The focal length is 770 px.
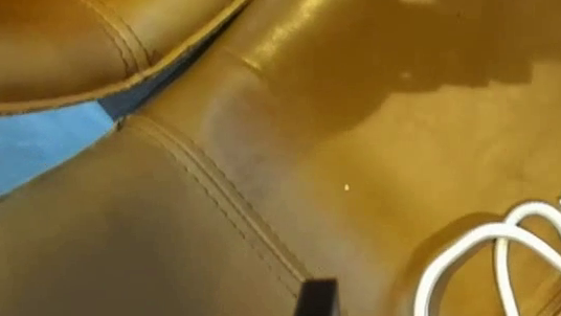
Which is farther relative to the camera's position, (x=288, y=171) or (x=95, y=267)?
(x=288, y=171)

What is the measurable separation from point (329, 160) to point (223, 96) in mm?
58

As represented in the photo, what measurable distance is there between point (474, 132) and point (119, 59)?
164 millimetres

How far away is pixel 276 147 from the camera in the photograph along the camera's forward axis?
0.374 metres

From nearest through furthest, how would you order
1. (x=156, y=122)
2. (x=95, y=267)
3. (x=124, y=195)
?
(x=95, y=267), (x=124, y=195), (x=156, y=122)

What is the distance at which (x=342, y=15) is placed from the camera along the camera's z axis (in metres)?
0.375

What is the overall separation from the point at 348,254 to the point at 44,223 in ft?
0.471

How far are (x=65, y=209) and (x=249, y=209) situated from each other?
9.1 cm

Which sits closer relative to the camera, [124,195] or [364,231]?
[124,195]

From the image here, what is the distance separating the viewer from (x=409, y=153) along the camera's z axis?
37.0 cm

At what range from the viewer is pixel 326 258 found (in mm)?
364

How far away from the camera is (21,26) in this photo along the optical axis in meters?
0.335

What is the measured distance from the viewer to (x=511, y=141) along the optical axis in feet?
1.180

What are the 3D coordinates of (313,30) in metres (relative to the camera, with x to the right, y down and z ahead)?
(0.017, -0.061, 0.378)

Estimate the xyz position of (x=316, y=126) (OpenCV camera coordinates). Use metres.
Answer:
(0.018, -0.015, 0.376)

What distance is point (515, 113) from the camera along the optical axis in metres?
0.359

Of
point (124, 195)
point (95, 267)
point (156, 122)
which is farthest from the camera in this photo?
point (156, 122)

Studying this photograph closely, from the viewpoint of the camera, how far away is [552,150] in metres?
0.355

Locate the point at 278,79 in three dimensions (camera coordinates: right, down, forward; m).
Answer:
(0.000, -0.038, 0.380)

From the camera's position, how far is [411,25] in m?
0.368

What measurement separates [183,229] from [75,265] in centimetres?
6.2

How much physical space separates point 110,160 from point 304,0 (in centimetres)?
12.0

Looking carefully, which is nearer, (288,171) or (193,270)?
(193,270)
